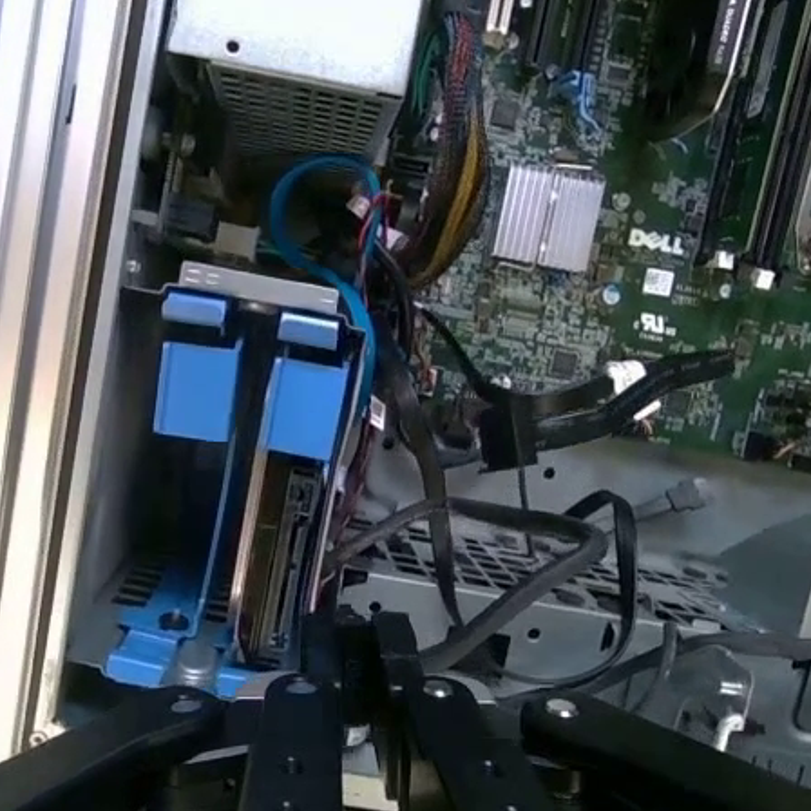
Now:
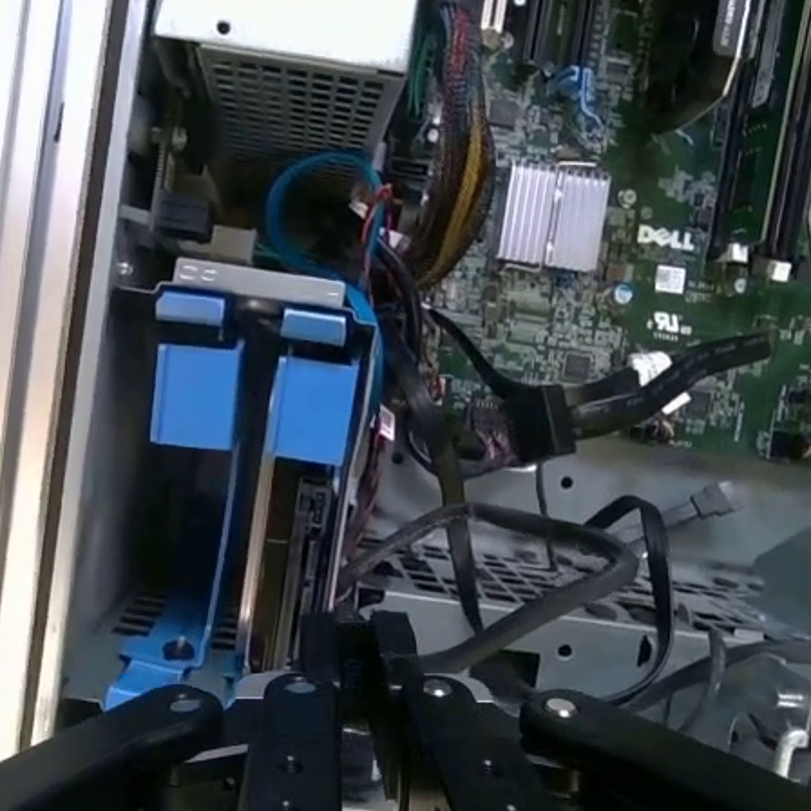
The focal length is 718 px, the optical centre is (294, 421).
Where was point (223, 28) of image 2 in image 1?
[233, 46]
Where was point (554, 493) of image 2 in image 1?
[537, 484]
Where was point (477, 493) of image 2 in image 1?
[460, 483]
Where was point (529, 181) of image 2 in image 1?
[526, 182]
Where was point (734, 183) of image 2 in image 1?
[724, 191]
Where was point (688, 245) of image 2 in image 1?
[678, 249]
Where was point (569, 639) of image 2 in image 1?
[538, 624]
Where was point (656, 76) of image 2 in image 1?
[655, 84]
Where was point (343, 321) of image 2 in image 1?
[335, 326]
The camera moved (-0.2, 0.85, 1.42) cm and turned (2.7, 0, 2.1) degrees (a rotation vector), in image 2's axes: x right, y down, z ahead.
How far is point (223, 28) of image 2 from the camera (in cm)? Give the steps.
Same point in image 1: (233, 46)
Lens distortion: small
Without the rotation = (233, 46) rotated by (-2.7, 0, -2.1) degrees = (222, 90)
Parallax in y = 90 - 28 = 62 px
Pixels from centre = 90 - 421 = -331 px
Depth = (focal length * move down - pixels from centre * move ahead) / parallax = (718 * 0.85 - (-331) * 1.42) / 62 = (610.3 - (-470.02)) / 62 = 1080.32 / 62 = 17.4 cm
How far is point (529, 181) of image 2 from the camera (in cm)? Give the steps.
Same point in image 1: (526, 182)
Lens distortion: small
Without the rotation = (526, 182) rotated by (-2.7, 0, -2.1) degrees = (514, 211)
Parallax in y = 211 - 181 = 30 px
Pixels from centre = 211 - 421 = -210 px
Depth = (focal length * move down - pixels from centre * move ahead) / parallax = (718 * 0.85 - (-210) * 1.42) / 30 = (610.3 - (-298.2)) / 30 = 908.5 / 30 = 30.3 cm
